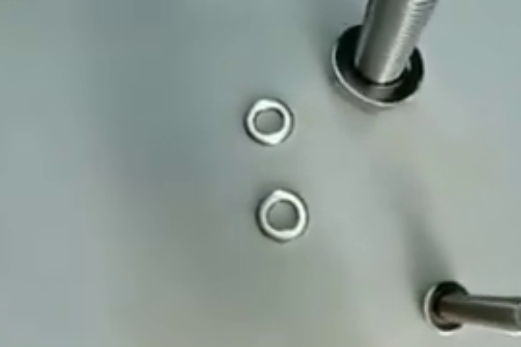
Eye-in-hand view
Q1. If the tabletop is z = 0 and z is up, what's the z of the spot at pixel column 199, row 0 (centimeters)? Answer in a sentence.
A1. Relative to the tabletop, the height of the spot at pixel column 199, row 0 is 0.0 centimeters.

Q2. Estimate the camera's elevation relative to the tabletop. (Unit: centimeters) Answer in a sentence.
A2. The camera is 15.1 centimeters above the tabletop.

